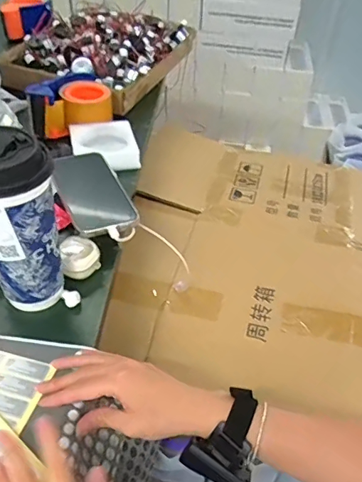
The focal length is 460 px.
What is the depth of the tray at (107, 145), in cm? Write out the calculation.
Endpoints: (71, 146), (138, 146)
Real span ≈ 10.6 cm
Span in pixels = 138 - 71 = 67 px
Depth = focal length * real span / span in pixels = 460 * 10.6 / 67 = 72.8 cm
